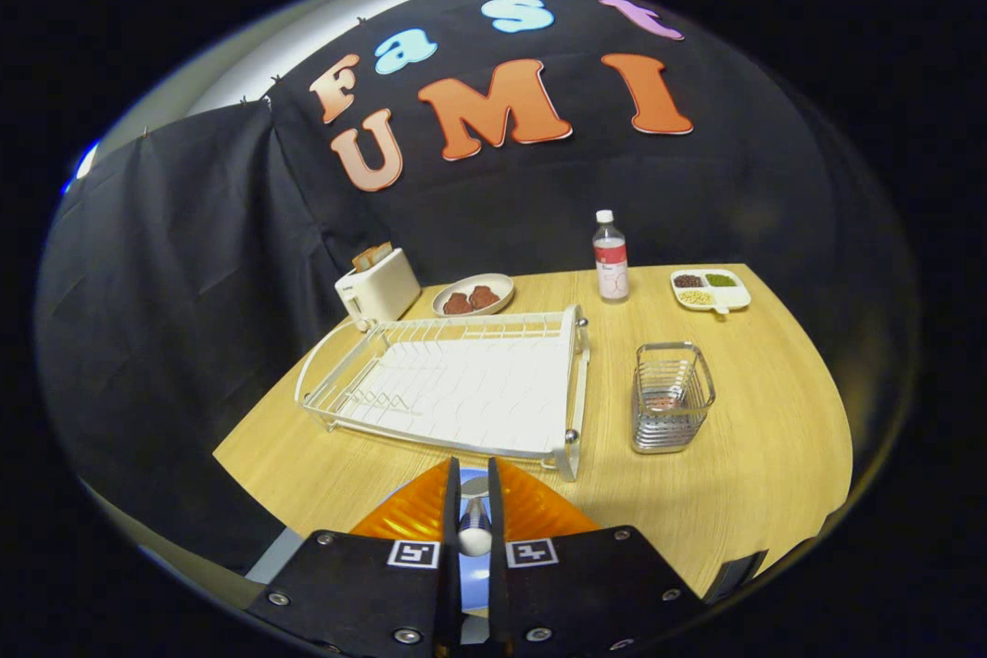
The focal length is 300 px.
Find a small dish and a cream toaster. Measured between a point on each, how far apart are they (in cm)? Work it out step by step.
Small dish: pixel (497, 281), depth ≈ 68.7 cm
Cream toaster: pixel (377, 290), depth ≈ 62.8 cm
Difference across the image ≈ 26.4 cm
Depth difference = 68.7 − 62.8 = 5.9 cm
Total distance = √(difference across the image² + depth difference²) = √(26.4² + 5.9²) = 27.1 cm
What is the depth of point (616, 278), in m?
0.470
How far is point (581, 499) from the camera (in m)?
0.234
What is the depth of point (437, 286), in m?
0.807
